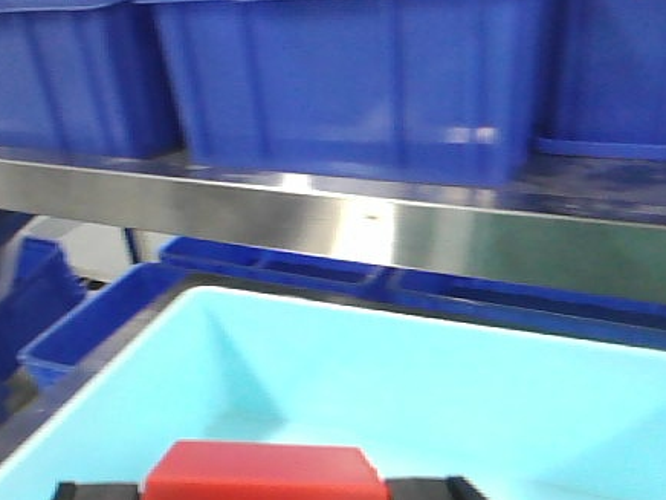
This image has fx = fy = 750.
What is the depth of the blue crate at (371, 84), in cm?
65.9
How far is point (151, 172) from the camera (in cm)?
73.5
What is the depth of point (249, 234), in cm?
68.1
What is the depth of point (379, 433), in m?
0.503
